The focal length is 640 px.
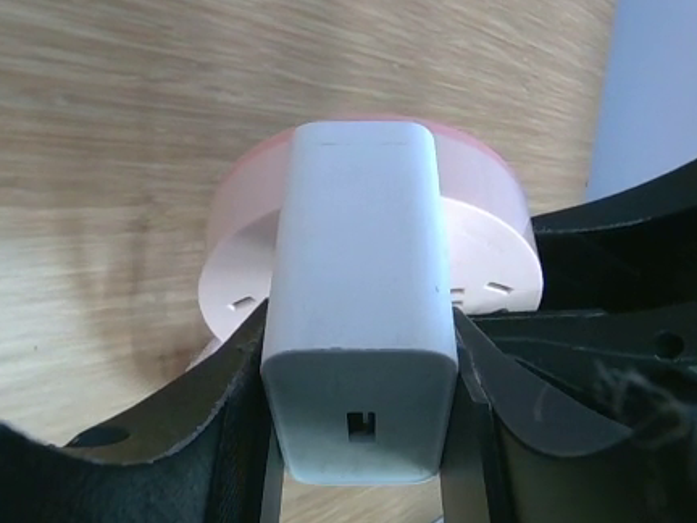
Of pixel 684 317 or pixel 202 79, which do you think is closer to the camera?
pixel 684 317

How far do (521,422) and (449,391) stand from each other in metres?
0.03

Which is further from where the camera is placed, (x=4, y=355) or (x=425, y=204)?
(x=4, y=355)

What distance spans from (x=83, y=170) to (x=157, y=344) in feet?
0.29

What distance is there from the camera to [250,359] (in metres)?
0.11

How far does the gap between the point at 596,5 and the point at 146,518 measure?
0.66 m

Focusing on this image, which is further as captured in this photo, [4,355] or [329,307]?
[4,355]

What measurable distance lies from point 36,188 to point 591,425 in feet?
0.75

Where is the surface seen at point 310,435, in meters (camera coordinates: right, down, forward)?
(-0.007, 0.031, 0.115)

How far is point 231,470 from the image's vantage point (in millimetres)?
82

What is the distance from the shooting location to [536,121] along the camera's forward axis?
551 mm

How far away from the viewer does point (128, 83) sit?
0.26 m

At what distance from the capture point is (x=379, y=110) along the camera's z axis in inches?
15.18

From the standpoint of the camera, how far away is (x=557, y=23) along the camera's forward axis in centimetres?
54.3

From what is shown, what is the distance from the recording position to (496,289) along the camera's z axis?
0.585 ft

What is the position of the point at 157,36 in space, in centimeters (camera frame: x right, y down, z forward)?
(-8.0, -9.5, 26.6)

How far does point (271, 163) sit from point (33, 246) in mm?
138

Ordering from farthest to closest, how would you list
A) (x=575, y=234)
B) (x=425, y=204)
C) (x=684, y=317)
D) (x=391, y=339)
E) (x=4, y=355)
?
1. (x=4, y=355)
2. (x=575, y=234)
3. (x=684, y=317)
4. (x=425, y=204)
5. (x=391, y=339)

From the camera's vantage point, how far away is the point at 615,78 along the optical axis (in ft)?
2.21

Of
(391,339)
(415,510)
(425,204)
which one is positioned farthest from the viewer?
(415,510)

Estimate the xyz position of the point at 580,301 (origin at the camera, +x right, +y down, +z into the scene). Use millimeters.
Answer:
(86, 15, 231)

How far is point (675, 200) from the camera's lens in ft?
0.66

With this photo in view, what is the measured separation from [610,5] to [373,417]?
0.65m
